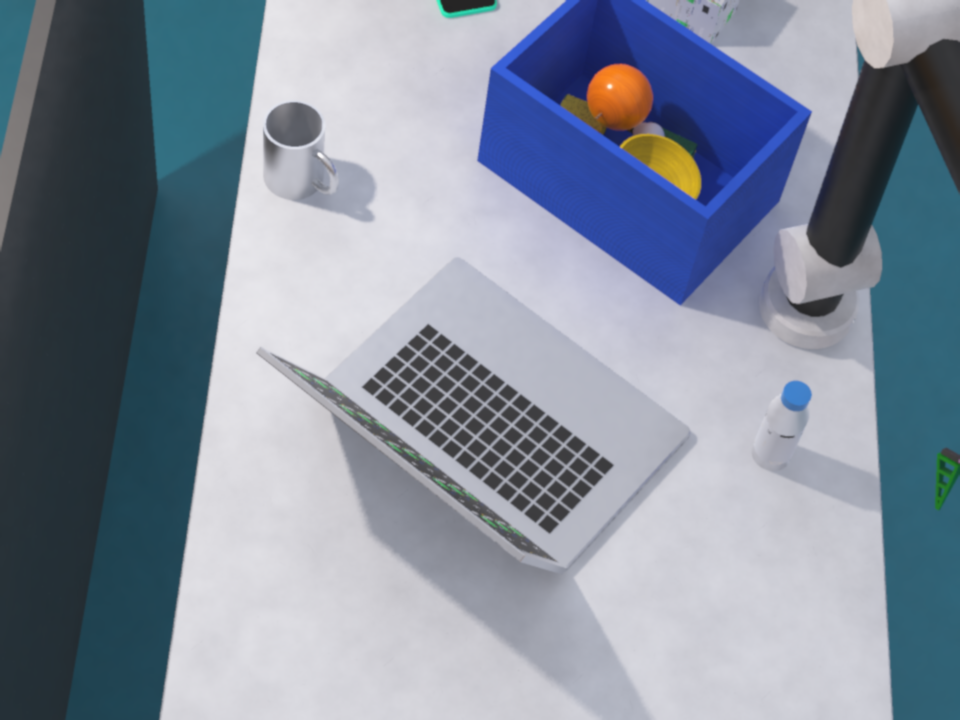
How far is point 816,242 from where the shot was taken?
7.142 feet

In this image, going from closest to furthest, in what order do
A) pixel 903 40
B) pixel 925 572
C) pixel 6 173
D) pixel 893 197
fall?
pixel 903 40, pixel 6 173, pixel 925 572, pixel 893 197

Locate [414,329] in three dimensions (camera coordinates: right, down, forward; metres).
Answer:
(-0.072, -0.034, 2.246)

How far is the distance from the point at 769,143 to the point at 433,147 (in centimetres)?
40.9

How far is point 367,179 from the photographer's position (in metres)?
2.363

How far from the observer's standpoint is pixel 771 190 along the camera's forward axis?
232.9cm

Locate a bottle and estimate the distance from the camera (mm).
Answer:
[782,427], 2130 mm

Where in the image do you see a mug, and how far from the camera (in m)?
(296, 151), 2.260 m

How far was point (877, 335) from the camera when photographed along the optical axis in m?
3.161

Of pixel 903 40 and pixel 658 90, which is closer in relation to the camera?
pixel 903 40

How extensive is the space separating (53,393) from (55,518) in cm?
18.7

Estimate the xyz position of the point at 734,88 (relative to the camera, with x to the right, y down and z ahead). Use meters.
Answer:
(0.288, -0.307, 2.299)

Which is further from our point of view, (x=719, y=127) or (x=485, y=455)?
(x=719, y=127)

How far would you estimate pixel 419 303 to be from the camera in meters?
2.265

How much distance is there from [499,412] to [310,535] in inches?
9.81

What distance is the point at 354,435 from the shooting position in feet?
7.163

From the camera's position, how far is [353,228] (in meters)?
2.325

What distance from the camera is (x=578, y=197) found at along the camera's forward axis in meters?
2.300

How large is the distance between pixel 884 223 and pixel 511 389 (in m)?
1.254
